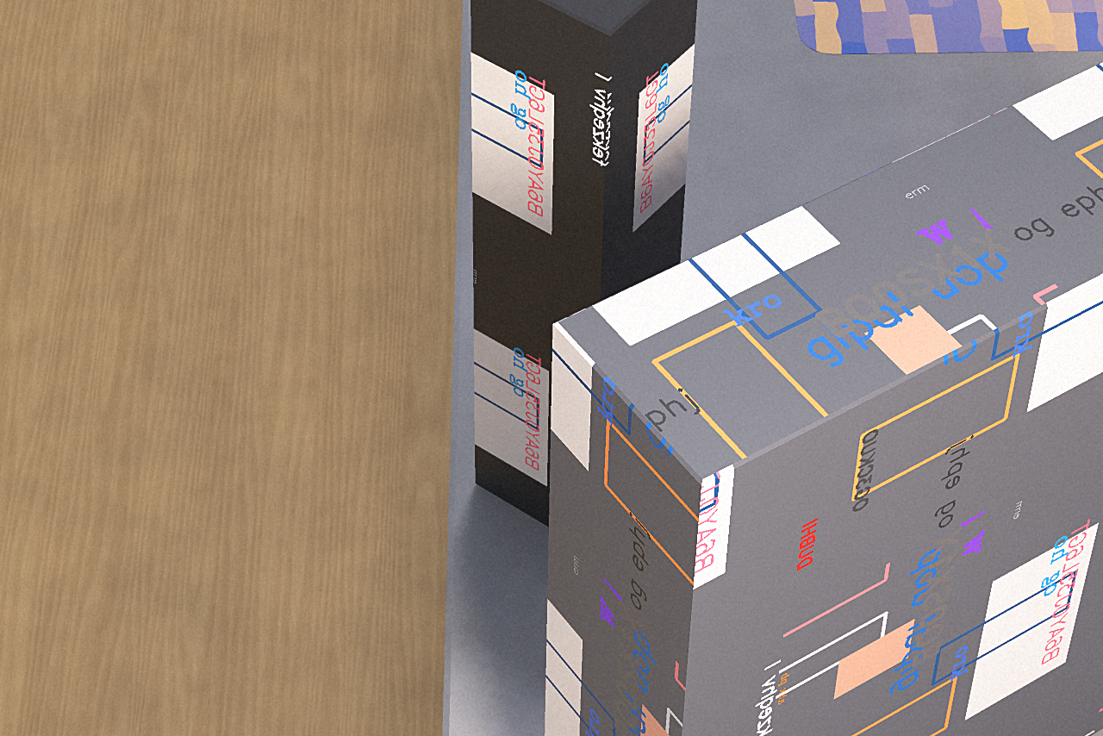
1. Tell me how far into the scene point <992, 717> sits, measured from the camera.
781 mm
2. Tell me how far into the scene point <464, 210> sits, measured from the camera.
973 mm
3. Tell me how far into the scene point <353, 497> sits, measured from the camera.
2120 mm
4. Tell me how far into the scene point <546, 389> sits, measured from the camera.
835 mm
